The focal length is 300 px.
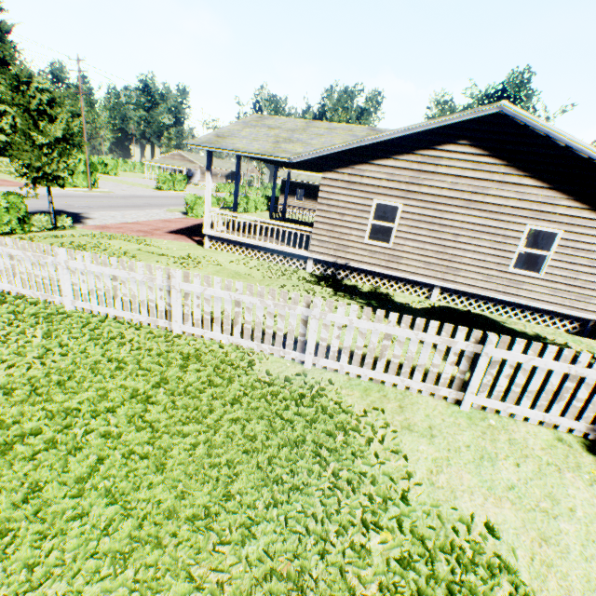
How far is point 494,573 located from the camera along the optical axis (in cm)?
242

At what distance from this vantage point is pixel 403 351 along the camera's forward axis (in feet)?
19.4

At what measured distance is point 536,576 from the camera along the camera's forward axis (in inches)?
98.5

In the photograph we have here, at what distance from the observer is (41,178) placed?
13.4 m

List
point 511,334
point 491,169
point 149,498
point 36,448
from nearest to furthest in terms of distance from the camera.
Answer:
1. point 149,498
2. point 36,448
3. point 511,334
4. point 491,169

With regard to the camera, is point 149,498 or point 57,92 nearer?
point 149,498

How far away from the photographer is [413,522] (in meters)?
2.76

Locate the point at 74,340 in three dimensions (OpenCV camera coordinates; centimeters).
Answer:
(-378, 72, 505)

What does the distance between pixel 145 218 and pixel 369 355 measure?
74.7 feet

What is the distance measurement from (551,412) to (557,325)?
835 centimetres

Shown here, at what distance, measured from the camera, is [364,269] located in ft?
39.0

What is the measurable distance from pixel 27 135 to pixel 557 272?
2134 cm

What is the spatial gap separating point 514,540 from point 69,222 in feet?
66.5

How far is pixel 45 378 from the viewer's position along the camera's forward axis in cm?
401

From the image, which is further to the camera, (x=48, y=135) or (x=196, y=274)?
(x=48, y=135)

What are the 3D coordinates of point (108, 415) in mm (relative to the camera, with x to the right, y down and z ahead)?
(-2195, 1364, 3451)

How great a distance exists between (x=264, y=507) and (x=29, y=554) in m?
1.72

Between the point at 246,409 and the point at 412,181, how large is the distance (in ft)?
32.0

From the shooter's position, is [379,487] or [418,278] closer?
[379,487]

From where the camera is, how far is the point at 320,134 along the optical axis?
13453mm

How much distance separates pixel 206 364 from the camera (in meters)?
4.55

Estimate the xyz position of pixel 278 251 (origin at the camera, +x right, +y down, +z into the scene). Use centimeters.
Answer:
(-82, -198, 1280)

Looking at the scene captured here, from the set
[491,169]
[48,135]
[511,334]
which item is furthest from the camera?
[48,135]
